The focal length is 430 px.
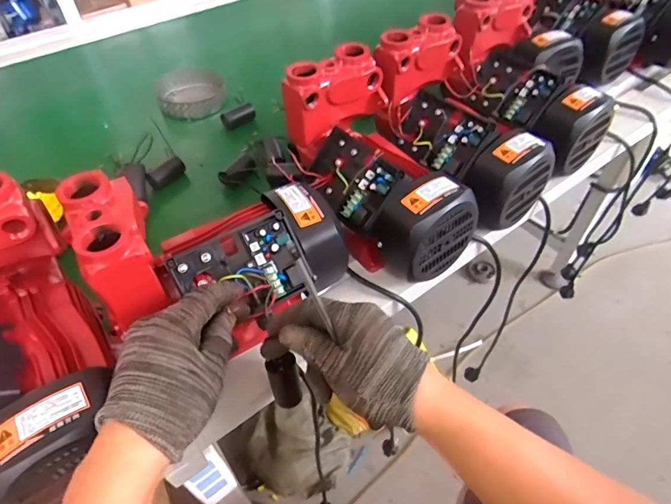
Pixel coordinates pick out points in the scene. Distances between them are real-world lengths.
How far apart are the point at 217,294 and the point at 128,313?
0.079 metres

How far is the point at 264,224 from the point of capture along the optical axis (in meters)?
0.432

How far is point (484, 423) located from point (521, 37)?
24.66 inches

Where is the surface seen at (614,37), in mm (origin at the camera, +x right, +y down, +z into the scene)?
(491, -379, 775)

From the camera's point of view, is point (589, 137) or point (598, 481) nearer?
point (598, 481)

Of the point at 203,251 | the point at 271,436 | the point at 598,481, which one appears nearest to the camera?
the point at 598,481

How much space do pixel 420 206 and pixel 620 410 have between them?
1173 millimetres

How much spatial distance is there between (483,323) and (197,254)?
3.605 feet

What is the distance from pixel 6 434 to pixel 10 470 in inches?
1.01

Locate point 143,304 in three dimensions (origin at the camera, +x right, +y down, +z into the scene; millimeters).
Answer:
(-164, 45, 365)

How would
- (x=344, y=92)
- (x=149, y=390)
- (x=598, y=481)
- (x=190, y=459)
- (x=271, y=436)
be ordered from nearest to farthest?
(x=149, y=390) → (x=598, y=481) → (x=190, y=459) → (x=344, y=92) → (x=271, y=436)

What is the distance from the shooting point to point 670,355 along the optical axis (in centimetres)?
125.0

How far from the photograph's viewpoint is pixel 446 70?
2.035 feet

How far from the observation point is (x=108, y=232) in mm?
332

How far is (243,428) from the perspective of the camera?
1.046 metres

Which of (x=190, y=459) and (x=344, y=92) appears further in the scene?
(x=344, y=92)

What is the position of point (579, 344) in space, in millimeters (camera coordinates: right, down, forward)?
(791, 299, 1423)

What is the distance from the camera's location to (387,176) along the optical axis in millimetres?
484

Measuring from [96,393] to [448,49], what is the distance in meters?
0.567

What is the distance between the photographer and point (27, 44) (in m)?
1.112

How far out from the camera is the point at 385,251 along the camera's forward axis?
0.506m

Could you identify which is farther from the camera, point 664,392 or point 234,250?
point 664,392

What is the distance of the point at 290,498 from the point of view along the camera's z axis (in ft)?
3.443
